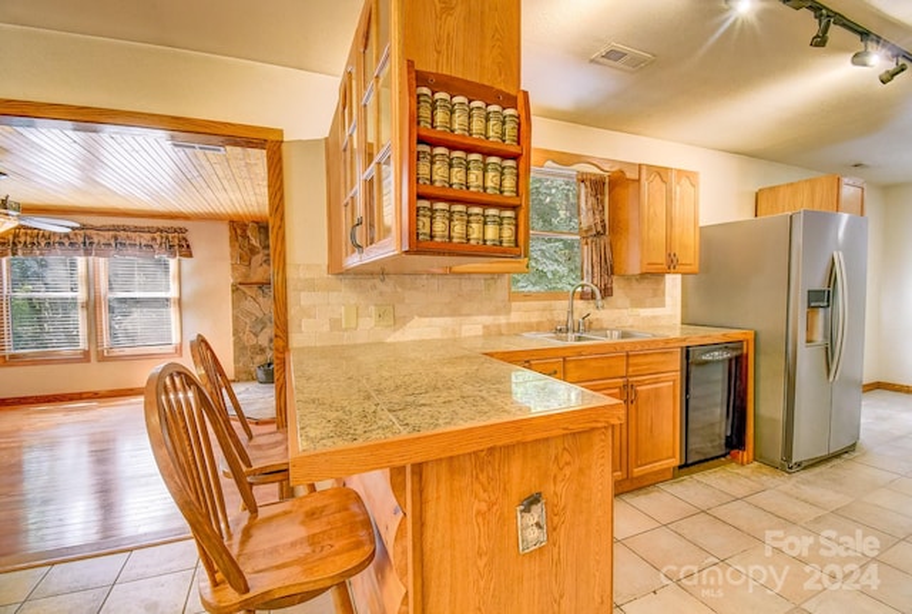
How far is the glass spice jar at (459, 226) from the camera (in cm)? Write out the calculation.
Opposite edges: (459, 204), (458, 243)
Physical size ≈ 11.4 cm
Size in pixels = √((459 - 458)² + (243 - 204)²) = 39 px
Focal length ≈ 420 px
Distance from the camera = focal length × physical size / size in pixels = 420 × 11.4 / 39 = 122.8 cm
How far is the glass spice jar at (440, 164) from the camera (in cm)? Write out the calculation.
Opposite edges: (440, 146), (440, 186)
Physical size ≈ 11.2 cm
Size in pixels = 186 - 146 = 40 px
Distance from the camera = focal length × physical size / size in pixels = 420 × 11.2 / 40 = 117.6 cm
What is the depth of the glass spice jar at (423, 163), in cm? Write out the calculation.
Opposite edges: (423, 143), (423, 184)
Physical size ≈ 11.2 cm
Size in pixels = 184 - 143 = 41 px
Distance from the camera = focal length × physical size / size in pixels = 420 × 11.2 / 41 = 114.7 cm
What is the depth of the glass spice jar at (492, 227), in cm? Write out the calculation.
Opposite edges: (492, 208), (491, 245)
Physical size ≈ 11.3 cm
Size in pixels = √((492 - 491)² + (245 - 208)²) = 37 px
Distance from the camera = focal length × physical size / size in pixels = 420 × 11.3 / 37 = 128.3 cm
